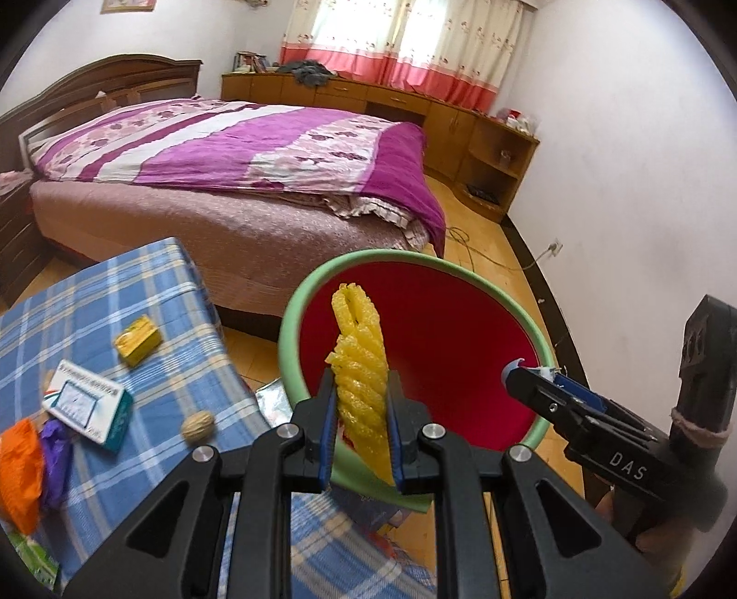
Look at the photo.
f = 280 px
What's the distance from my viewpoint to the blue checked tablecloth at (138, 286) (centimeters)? 23.4
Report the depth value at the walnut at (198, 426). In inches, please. 5.9
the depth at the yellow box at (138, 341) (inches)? 6.9
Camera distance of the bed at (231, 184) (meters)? 0.584
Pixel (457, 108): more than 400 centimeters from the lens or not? No.
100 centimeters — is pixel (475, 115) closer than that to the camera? No.
